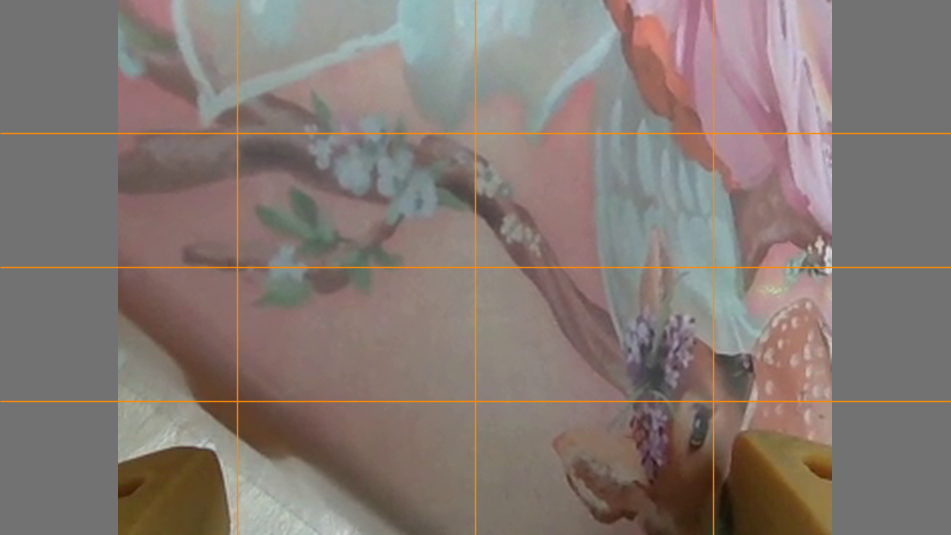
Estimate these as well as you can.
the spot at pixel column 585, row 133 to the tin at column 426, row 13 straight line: 21 mm
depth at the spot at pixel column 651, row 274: 84 mm
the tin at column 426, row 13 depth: 63 mm
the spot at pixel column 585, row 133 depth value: 76 mm
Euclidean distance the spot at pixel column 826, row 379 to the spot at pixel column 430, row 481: 68 mm
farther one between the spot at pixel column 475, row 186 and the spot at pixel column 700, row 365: the spot at pixel column 700, row 365
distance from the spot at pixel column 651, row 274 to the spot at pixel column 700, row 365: 14 mm
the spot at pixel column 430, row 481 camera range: 66 mm
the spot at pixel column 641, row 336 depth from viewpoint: 83 mm
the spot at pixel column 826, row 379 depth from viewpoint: 110 mm
